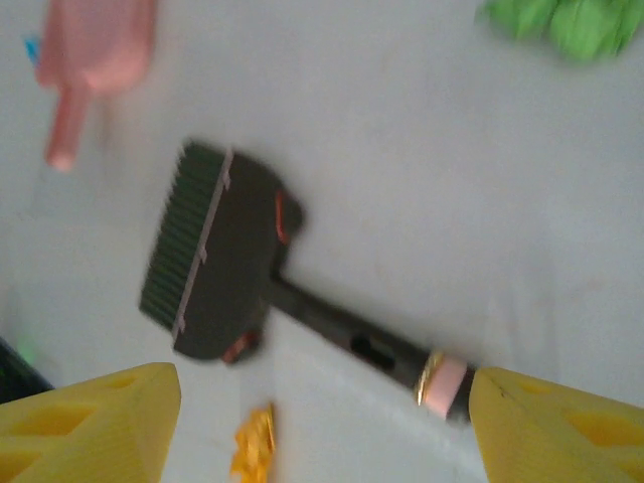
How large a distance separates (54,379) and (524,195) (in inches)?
17.69

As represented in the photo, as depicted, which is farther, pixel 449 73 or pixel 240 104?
pixel 240 104

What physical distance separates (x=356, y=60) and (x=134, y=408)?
0.233m

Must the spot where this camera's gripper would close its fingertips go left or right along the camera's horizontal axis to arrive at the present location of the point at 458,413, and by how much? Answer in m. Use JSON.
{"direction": "right", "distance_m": 0.066}

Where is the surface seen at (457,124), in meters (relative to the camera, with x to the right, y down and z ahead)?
(0.075, -0.064, 0.217)

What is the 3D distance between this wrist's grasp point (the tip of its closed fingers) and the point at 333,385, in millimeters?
163

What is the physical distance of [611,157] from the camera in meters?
0.183

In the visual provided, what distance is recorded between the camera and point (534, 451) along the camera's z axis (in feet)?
0.223

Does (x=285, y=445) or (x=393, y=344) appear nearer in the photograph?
(x=393, y=344)

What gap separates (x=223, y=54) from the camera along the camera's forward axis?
300 mm

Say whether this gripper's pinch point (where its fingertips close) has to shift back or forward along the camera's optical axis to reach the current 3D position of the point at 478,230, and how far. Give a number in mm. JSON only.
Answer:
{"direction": "forward", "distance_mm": 116}

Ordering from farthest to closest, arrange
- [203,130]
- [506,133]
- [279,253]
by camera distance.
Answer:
1. [203,130]
2. [279,253]
3. [506,133]

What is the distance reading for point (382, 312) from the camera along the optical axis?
23.3 cm

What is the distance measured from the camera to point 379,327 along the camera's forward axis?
0.233 meters

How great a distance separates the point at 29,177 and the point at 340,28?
381 mm

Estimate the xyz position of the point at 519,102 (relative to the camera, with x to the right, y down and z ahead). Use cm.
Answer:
(10.3, -7.2, 20.2)

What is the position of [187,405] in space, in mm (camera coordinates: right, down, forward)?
(-103, 127, 306)

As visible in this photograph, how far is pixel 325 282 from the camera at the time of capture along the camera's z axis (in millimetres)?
252

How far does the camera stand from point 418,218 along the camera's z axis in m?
0.225

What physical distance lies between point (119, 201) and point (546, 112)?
335mm

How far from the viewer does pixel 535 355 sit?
195 mm

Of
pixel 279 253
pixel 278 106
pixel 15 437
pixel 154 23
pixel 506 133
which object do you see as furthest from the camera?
pixel 154 23

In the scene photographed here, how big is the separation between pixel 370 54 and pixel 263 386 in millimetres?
228

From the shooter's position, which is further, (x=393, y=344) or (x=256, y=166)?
(x=256, y=166)

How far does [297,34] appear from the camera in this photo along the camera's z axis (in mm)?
269

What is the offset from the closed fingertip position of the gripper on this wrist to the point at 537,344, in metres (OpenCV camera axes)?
(0.107, 0.018, 0.101)

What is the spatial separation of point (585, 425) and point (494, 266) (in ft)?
0.463
